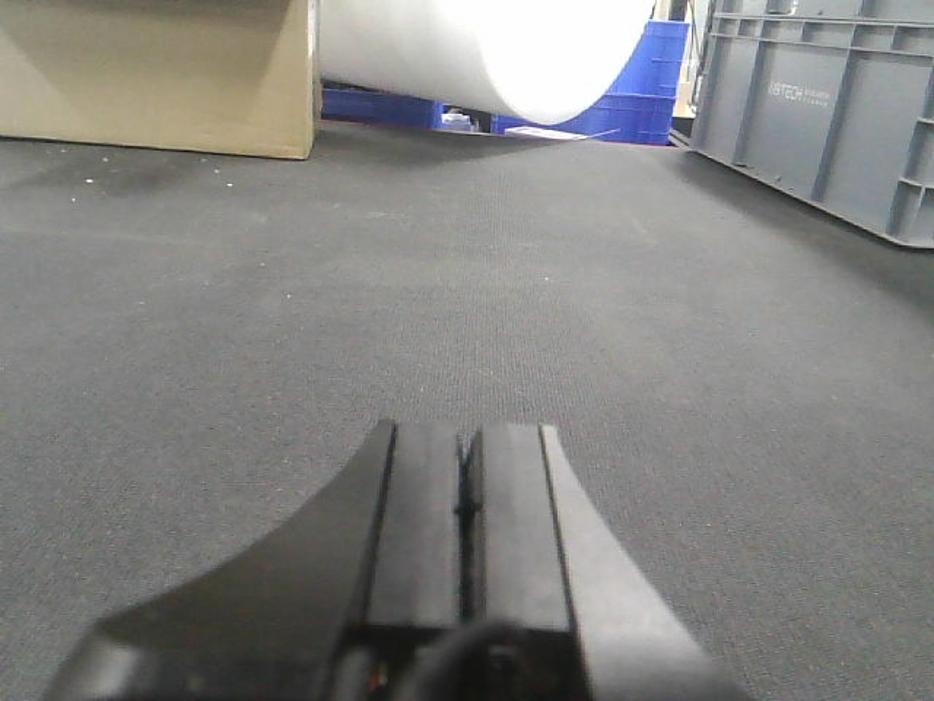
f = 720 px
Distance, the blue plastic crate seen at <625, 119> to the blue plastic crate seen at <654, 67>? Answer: 0.113 meters
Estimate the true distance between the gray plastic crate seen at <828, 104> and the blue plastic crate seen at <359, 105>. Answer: 0.749 meters
